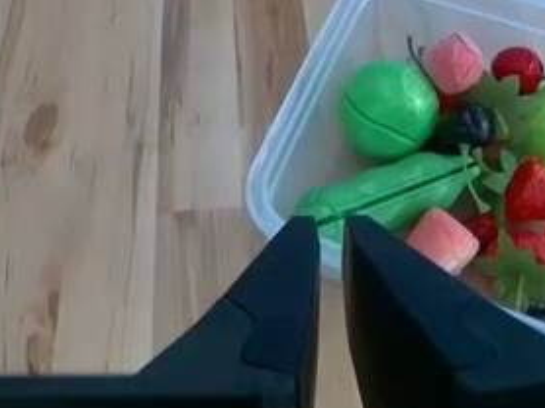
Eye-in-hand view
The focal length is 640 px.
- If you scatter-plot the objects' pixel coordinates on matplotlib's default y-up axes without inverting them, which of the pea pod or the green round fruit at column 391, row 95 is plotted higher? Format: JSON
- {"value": "the pea pod"}
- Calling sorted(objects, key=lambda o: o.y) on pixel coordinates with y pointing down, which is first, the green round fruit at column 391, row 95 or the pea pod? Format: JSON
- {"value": "the green round fruit"}
